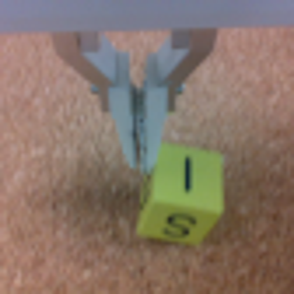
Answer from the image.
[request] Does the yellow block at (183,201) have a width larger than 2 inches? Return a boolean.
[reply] false
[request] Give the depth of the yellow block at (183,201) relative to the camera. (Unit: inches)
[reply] About 6.6 inches from the camera.
